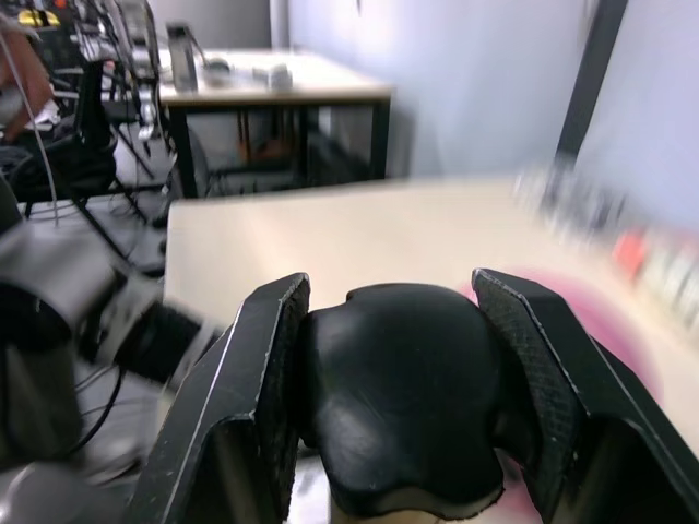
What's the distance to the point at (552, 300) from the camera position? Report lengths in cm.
About 7.3 centimetres
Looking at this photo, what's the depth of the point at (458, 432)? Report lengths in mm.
About 64 millimetres
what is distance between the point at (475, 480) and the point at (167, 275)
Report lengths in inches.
About 23.7 inches
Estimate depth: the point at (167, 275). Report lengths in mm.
About 601 millimetres
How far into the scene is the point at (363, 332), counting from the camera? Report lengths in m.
About 0.077 metres
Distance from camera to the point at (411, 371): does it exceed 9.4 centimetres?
No
